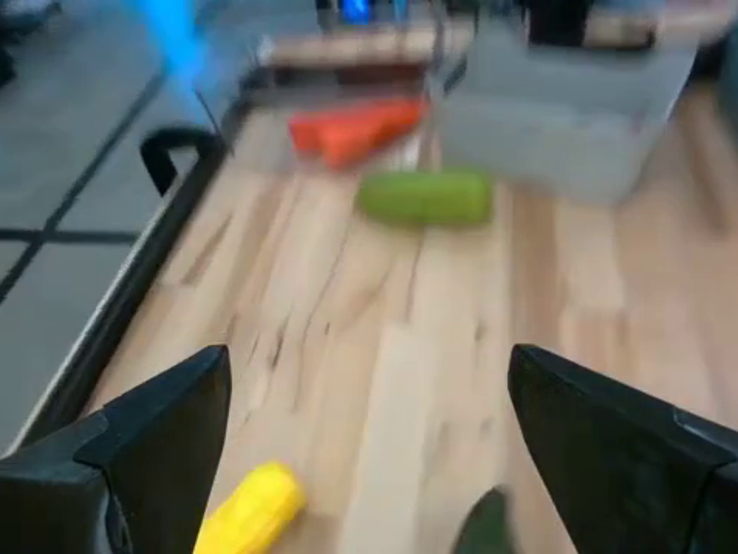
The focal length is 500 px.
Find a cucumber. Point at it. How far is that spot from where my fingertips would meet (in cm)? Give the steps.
Where the fingertips would meet: at (370, 371), depth ~ 11.0 cm
Cucumber: at (406, 198), depth ~ 44.1 cm
Ahead = object depth - fingertip depth = 44.1 - 11.0 = 33.1 cm
Right of the fingertips ~ 6.2 cm
Down from the fingertips ~ -9.4 cm
Total distance = sqrt(ahead**2 + right**2 + down**2) = sqrt(33.1**2 + 6.2**2 + (-9.4)**2) = 35.0 cm
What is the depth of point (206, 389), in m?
0.090
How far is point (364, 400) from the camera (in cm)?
35.9
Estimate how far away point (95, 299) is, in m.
1.699
